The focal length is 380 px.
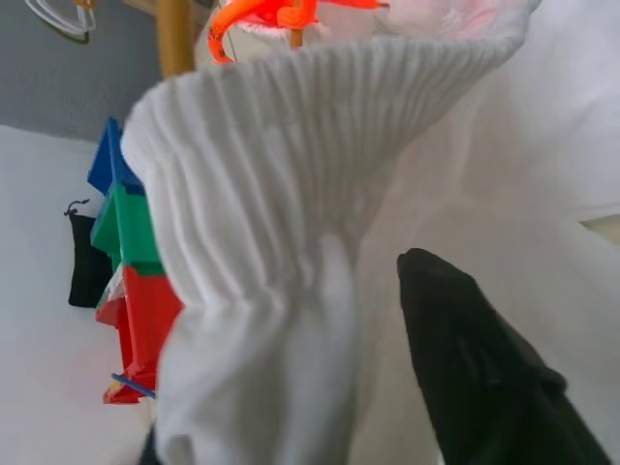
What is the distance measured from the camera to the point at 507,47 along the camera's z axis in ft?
0.271

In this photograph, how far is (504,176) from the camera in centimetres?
17.6

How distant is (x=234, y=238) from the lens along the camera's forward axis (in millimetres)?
72

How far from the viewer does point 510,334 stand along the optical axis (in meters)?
0.072

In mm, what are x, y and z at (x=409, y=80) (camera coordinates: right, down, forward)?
(20, -31, 76)

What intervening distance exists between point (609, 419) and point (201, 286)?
161 millimetres

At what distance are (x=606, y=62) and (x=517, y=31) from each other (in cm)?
9.5

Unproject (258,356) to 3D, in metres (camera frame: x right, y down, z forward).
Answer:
(-0.010, 0.023, 0.072)

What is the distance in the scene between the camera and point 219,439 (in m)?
0.068

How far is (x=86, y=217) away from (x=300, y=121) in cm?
69.5

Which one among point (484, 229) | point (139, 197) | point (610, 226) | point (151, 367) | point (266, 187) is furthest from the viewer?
point (139, 197)

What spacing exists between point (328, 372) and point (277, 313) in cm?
1.6

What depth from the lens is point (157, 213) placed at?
0.074 metres

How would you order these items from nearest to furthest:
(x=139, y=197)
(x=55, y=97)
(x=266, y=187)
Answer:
(x=266, y=187) → (x=139, y=197) → (x=55, y=97)

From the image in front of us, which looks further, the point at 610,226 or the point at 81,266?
the point at 81,266

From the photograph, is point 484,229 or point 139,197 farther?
point 139,197

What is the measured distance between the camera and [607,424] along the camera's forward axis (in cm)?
14.2

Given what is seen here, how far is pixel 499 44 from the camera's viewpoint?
0.082 metres

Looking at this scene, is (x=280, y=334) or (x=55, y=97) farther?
(x=55, y=97)

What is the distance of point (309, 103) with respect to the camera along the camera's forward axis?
0.234ft

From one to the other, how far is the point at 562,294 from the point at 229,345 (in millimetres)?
145

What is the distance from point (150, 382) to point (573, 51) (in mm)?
481

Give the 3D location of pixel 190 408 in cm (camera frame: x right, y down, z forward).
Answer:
(-2.2, 3.2, 6.9)
